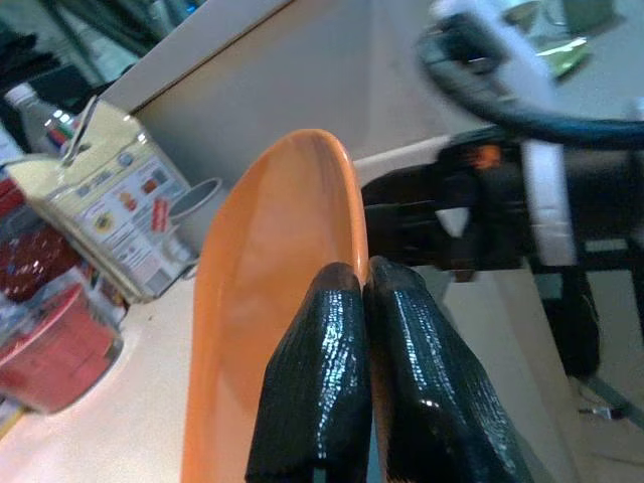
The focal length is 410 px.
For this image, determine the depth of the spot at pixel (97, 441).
Around 349 millimeters

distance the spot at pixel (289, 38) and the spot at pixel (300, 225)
Around 284 millimeters

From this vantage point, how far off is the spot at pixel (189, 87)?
Around 495 millimeters

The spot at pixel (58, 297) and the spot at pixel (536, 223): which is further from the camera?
The spot at pixel (58, 297)

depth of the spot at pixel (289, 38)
Around 392 millimeters

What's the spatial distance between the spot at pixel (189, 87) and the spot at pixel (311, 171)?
Around 394 millimeters

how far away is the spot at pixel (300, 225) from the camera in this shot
Around 180 millimeters

